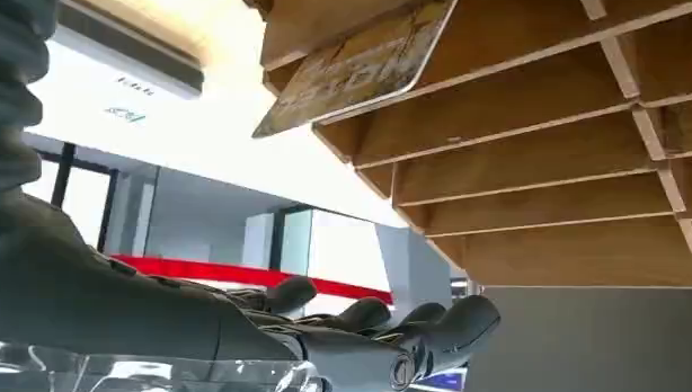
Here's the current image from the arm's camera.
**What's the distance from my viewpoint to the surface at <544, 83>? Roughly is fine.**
around 6 in

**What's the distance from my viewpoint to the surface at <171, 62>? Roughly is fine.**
around 12 in

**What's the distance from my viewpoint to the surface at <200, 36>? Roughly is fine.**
around 12 in

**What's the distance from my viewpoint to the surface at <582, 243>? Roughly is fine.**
around 8 in

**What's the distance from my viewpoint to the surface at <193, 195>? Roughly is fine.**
around 150 in

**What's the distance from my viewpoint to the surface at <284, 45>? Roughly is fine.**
around 6 in

